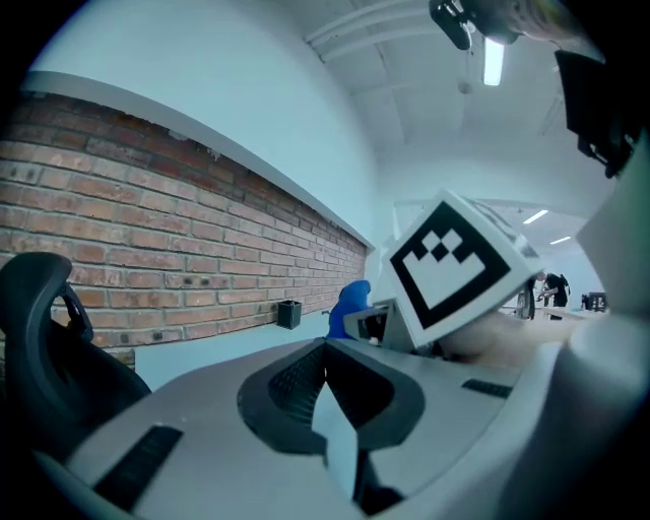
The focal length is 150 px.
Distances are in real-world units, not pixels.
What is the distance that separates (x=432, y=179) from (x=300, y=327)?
2.469 metres

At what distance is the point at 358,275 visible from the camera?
6.042 ft

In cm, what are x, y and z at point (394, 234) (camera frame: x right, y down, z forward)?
(99.6, -38.5, 204.0)

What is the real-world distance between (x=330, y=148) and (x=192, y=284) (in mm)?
1096

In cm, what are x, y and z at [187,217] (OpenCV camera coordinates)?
(-45.7, -14.6, 40.5)

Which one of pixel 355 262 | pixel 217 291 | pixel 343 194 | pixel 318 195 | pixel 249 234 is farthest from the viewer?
pixel 355 262

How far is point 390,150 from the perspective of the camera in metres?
2.107

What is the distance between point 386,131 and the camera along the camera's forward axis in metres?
1.822

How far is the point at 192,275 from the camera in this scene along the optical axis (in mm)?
430

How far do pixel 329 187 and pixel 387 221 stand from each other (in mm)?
1407

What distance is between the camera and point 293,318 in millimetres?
696

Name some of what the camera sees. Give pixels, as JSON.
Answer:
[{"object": "white ceiling strip light", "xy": [495, 61]}]

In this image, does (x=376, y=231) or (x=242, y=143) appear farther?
(x=376, y=231)

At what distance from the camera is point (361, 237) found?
1579 millimetres

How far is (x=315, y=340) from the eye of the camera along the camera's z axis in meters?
0.101

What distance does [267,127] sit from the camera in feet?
1.584

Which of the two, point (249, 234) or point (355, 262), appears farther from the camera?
point (355, 262)

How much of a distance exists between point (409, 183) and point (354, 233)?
1.395 meters
